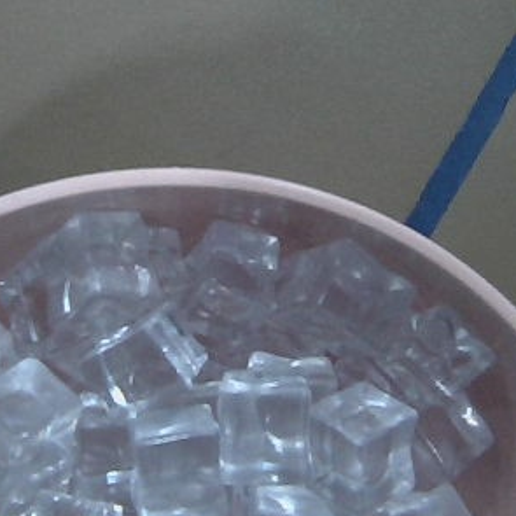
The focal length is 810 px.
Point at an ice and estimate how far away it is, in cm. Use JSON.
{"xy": [362, 429], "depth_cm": 19.9}
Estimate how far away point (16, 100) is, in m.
0.254
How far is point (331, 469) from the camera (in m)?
0.199
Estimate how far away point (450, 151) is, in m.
0.263
